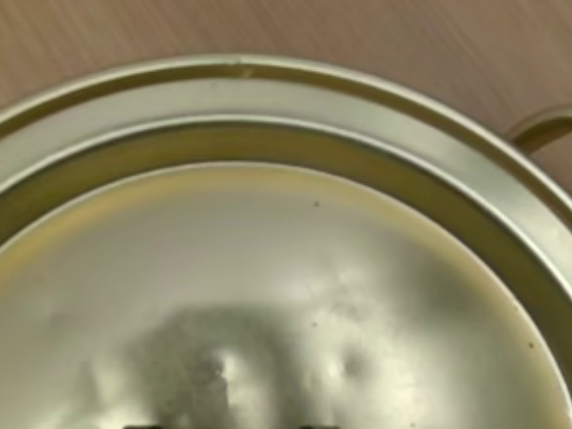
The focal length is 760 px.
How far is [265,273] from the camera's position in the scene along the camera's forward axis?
0.156 m

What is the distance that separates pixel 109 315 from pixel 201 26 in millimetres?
144

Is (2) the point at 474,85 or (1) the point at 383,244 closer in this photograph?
(1) the point at 383,244

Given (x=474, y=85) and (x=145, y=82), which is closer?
(x=145, y=82)

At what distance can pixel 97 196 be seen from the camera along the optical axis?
158 millimetres

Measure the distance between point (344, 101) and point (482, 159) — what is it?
0.100 feet

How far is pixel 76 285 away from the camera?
0.155 meters

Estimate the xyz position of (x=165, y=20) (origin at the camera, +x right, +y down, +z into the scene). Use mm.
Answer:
(-42, -68, 270)

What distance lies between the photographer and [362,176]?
159mm

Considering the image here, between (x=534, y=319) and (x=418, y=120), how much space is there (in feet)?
0.156

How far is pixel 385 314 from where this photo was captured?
0.508 feet

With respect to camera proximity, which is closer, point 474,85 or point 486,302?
point 486,302

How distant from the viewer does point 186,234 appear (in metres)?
0.158

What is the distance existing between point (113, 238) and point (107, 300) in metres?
0.013

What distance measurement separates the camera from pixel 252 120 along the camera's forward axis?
0.156m

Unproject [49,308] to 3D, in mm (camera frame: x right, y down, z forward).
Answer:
(-48, 19, 154)

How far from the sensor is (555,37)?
0.267m

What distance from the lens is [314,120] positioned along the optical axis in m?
0.155

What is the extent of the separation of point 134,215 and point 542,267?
0.084m

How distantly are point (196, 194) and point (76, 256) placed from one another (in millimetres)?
28

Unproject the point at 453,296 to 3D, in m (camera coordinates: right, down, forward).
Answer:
(0.035, 0.017, 0.155)
